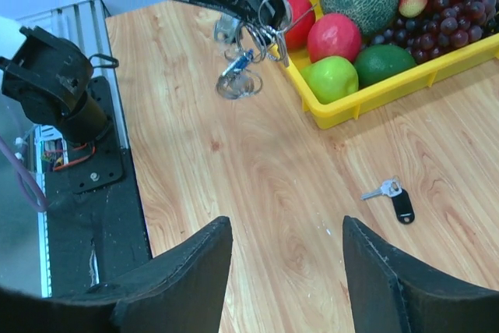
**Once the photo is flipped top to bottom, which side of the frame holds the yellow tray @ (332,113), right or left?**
right

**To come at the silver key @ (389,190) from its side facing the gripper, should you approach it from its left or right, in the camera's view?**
left

